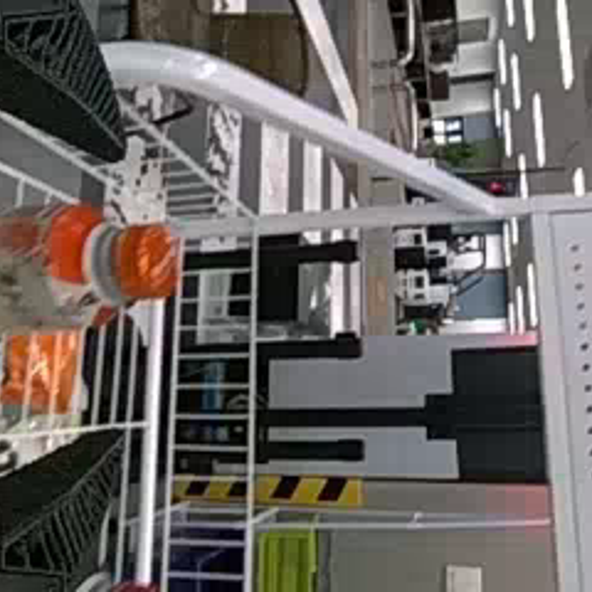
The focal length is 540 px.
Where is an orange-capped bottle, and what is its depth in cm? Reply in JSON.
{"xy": [28, 270], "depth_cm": 24.5}
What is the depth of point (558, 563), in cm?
39.1
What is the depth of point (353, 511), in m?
1.95
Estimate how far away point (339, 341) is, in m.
1.65
